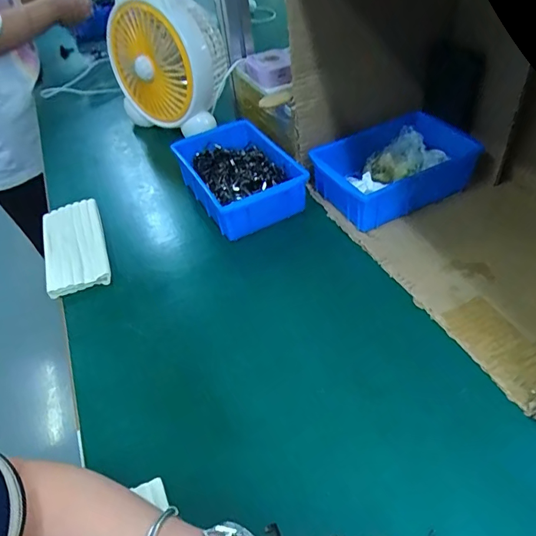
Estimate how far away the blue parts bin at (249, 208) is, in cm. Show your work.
Edge pixels: (197, 200), (293, 158)
True span ≈ 15.4 cm
Span in pixels = √((293 - 197)² + (200 - 158)²) = 105 px
Focal length ≈ 450 px
Depth = focal length × true span / span in pixels = 450 × 15.4 / 105 = 66.0 cm
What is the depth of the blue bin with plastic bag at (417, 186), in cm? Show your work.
Edge pixels: (320, 196), (474, 139)
True span ≈ 22.9 cm
Span in pixels = √((474 - 320)² + (196 - 139)²) = 164 px
Depth = focal length × true span / span in pixels = 450 × 22.9 / 164 = 62.8 cm
